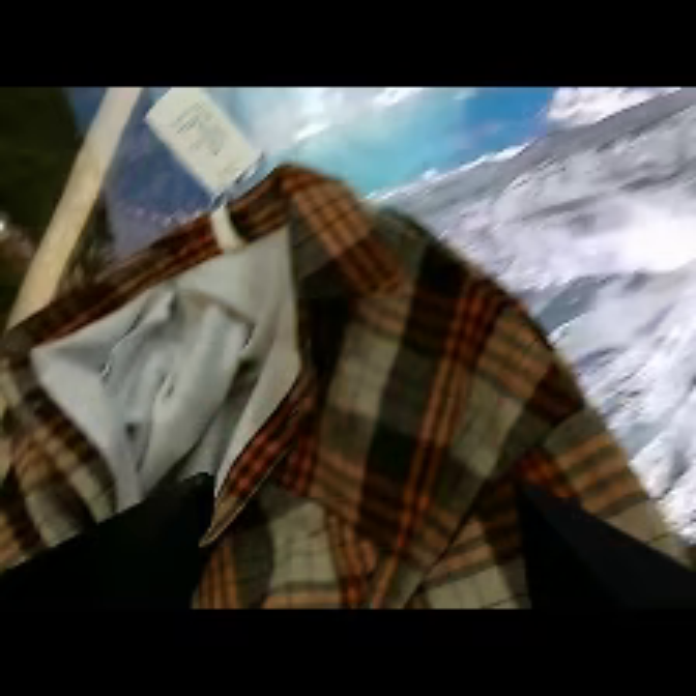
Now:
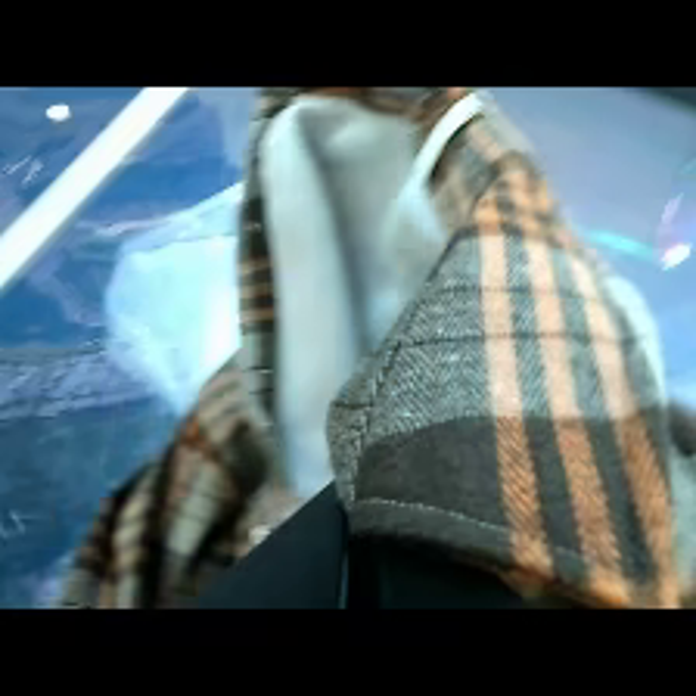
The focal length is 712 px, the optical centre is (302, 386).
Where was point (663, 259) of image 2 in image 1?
out of view
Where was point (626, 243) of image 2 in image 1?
out of view
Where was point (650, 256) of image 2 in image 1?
out of view
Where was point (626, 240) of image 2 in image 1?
out of view
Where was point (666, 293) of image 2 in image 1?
out of view
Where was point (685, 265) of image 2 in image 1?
out of view
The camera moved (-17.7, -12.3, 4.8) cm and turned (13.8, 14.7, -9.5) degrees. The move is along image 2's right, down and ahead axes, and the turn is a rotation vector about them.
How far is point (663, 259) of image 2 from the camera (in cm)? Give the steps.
Match in image 1: out of view, so can't triangulate
Depth ~ 46.7 cm
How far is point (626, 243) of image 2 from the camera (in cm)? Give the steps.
Match in image 1: out of view, so can't triangulate
Depth ~ 47.4 cm
